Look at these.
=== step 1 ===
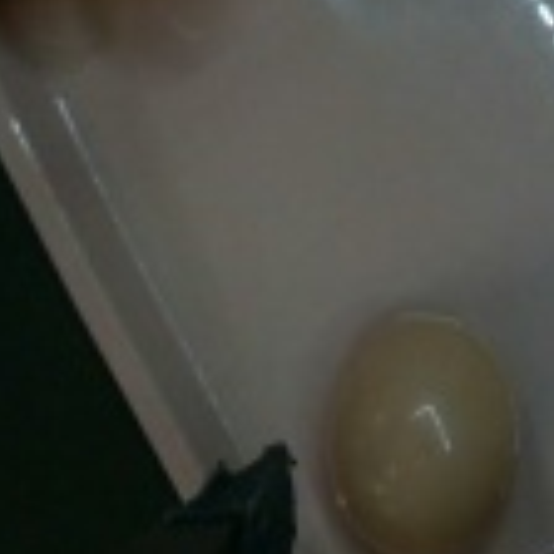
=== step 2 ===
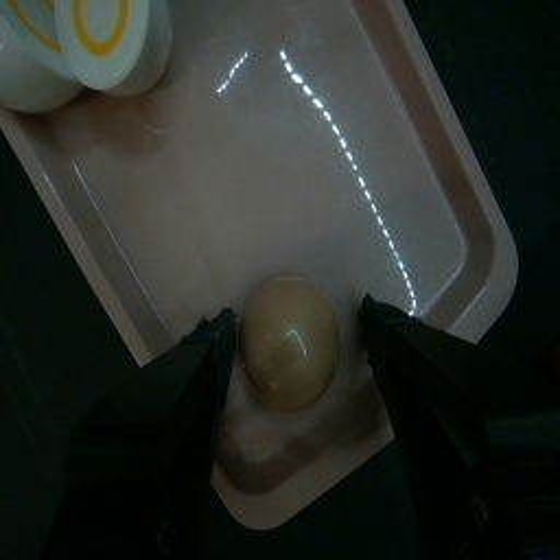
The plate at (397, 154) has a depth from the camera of 153 mm.
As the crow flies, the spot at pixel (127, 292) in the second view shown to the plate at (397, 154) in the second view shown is 126 mm.
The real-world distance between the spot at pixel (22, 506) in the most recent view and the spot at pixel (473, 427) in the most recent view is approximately 188 mm.
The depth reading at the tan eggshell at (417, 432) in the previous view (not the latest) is 157 mm.
